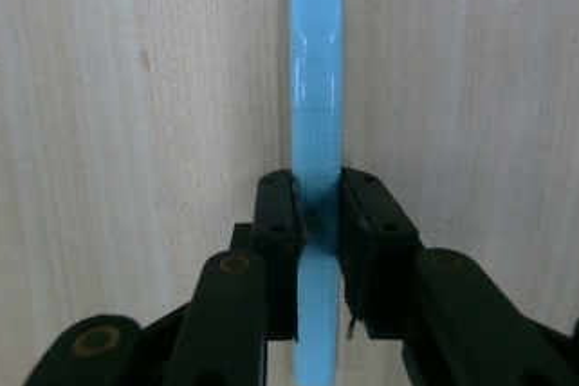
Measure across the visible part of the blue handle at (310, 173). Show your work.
Actual span ≈ 1.0 cm
Edge pixels: (293, 173), (340, 173)
Span in pixels = 340 - 293 = 47 px
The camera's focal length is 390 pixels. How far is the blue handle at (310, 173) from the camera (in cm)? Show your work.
Depth = focal length * actual span / span in pixels = 390 * 1.0 / 47 = 8.3 cm
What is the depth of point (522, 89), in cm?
10.0
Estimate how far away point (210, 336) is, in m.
0.052
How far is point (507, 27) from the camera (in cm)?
9.6
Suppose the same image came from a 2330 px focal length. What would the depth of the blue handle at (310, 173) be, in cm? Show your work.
Depth = focal length * actual span / span in pixels = 2330 * 1.0 / 47 = 49.6 cm
